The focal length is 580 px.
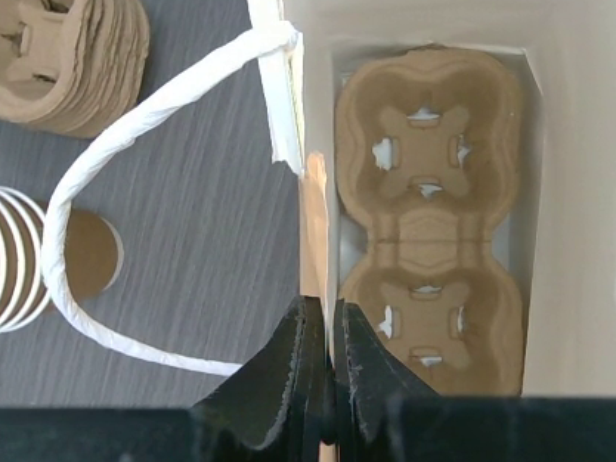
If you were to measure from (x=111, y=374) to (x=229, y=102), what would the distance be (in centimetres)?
22.0

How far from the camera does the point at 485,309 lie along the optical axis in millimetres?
306

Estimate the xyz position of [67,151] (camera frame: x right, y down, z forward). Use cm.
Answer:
(-18.2, -6.0, 44.9)

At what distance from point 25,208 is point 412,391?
1.030ft

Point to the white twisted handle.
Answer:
(56, 244)

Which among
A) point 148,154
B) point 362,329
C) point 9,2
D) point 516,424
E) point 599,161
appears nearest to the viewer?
point 516,424

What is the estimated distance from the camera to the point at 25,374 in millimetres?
460

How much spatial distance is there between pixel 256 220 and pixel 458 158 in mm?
155

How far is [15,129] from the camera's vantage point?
462 mm

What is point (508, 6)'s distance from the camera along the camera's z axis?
26.7 centimetres

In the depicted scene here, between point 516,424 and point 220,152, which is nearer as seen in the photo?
point 516,424

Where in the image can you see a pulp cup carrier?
(430, 231)

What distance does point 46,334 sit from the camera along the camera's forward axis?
455mm

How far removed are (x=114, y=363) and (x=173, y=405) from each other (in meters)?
0.056

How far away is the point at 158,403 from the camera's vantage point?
42.9 cm

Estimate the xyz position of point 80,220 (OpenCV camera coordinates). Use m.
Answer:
(-0.151, -0.007, 0.394)

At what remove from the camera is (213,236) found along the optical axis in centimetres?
41.7

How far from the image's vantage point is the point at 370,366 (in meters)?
0.096

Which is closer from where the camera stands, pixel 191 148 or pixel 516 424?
pixel 516 424
